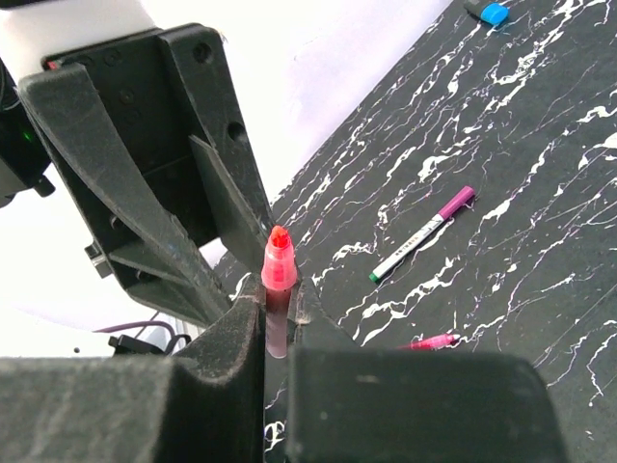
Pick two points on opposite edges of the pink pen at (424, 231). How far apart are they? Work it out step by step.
Physical size ≈ 14.2 cm
Edges: (371, 279), (472, 189)
Size in pixels = √((472 - 371)² + (279 - 189)²) = 135 px
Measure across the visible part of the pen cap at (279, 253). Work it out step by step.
Physical size ≈ 1.9 cm
Edges: (279, 226), (279, 289)
Size in pixels = 289 - 226 = 63 px
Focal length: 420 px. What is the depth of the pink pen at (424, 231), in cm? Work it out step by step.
Distance from the camera = focal length × physical size / size in pixels = 420 × 14.2 / 135 = 44.2 cm
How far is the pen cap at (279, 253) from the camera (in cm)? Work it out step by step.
Distance from the camera = focal length × physical size / size in pixels = 420 × 1.9 / 63 = 12.7 cm
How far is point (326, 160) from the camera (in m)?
0.688
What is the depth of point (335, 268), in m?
0.521
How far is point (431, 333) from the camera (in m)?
0.378
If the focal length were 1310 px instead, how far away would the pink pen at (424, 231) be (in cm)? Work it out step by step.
Distance from the camera = focal length × physical size / size in pixels = 1310 × 14.2 / 135 = 137.8 cm
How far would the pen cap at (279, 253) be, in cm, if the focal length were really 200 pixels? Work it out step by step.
Distance from the camera = focal length × physical size / size in pixels = 200 × 1.9 / 63 = 6.0 cm
